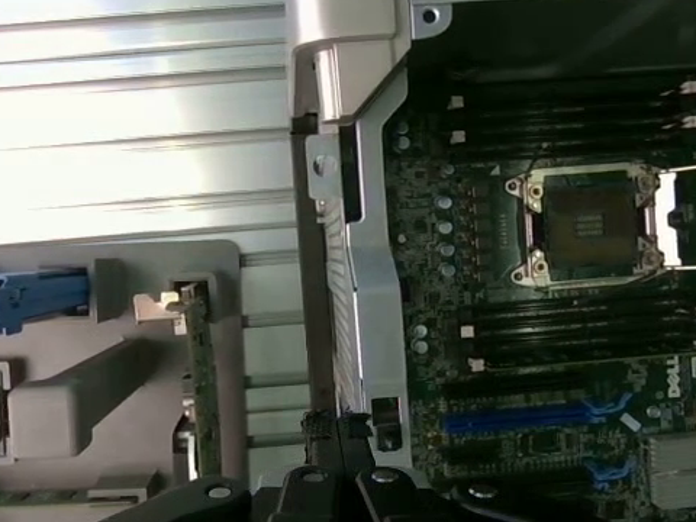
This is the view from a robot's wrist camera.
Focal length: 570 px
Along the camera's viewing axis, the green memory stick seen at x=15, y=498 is 13 inches out.
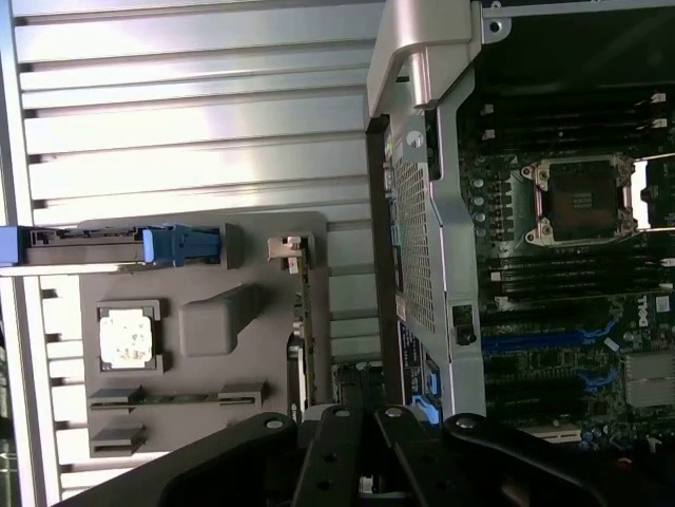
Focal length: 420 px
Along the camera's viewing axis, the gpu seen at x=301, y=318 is 12 inches out.
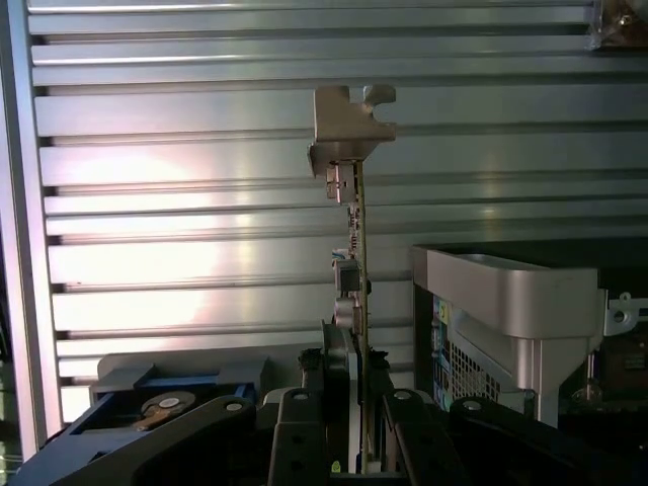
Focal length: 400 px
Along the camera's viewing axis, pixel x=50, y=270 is 13 inches out.
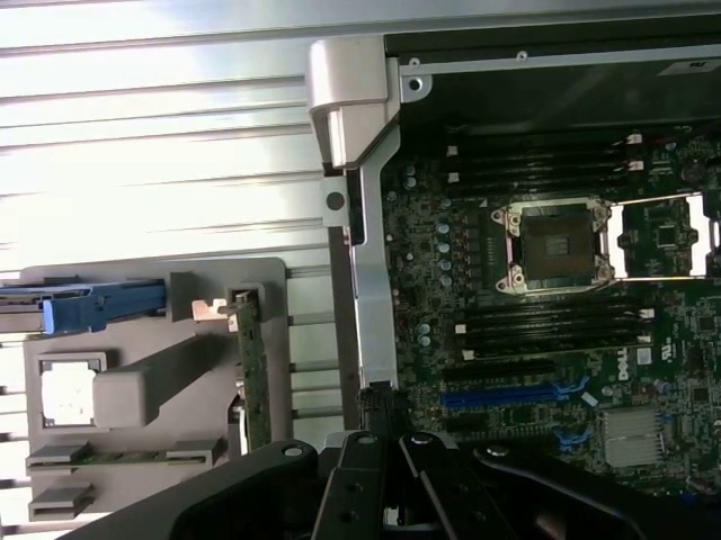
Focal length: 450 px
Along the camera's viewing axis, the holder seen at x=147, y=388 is 9 inches out.
